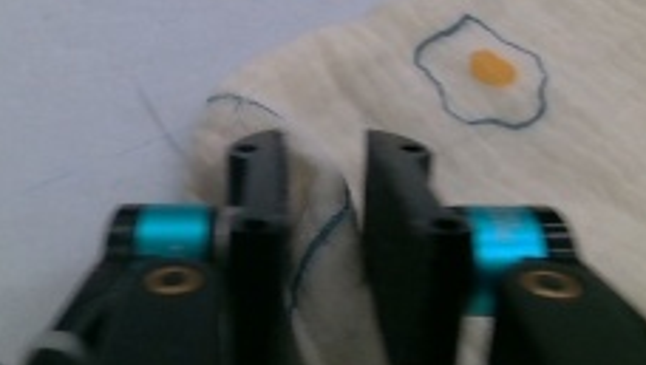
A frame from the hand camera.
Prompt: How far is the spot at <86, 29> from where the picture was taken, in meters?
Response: Roughly 0.134 m.

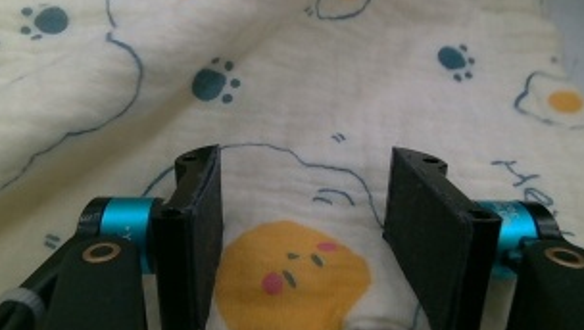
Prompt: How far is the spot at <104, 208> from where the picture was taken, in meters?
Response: Roughly 0.078 m.

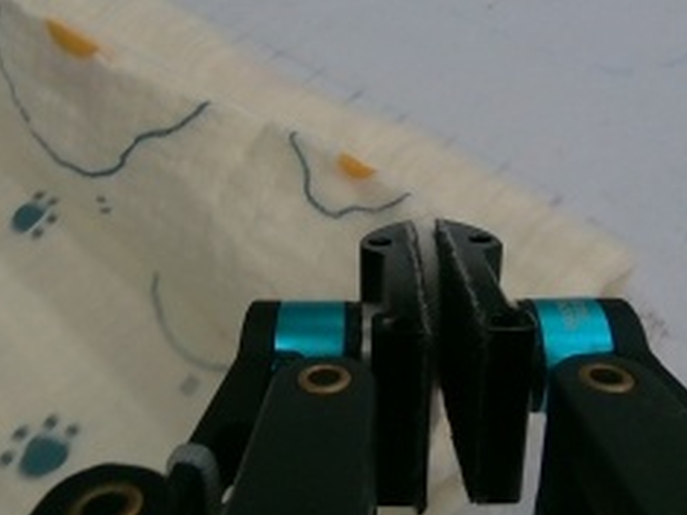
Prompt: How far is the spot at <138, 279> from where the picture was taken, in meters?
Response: Roughly 0.176 m.

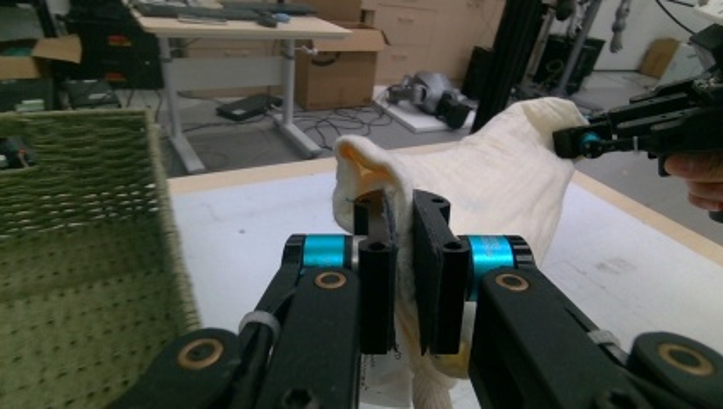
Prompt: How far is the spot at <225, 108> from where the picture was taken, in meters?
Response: Roughly 2.252 m.

